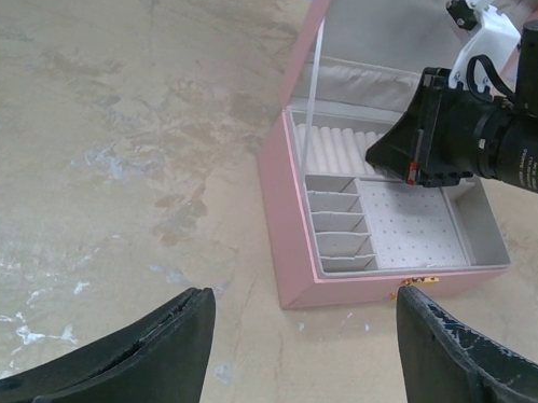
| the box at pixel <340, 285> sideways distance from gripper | Right by 1.8 cm |
